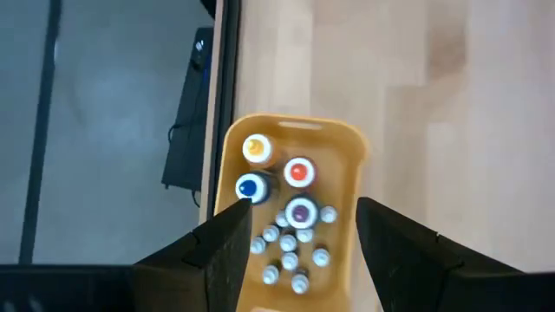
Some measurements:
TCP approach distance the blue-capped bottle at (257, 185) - 5.4 inches.
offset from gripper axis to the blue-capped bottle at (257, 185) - Left 1.2 inches / down 2.1 inches.
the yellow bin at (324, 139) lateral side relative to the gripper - Right.
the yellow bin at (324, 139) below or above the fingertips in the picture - Above.
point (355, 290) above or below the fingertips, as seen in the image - Below.
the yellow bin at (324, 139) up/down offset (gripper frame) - Down 1.4 inches.
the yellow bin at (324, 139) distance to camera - 12.8 inches.
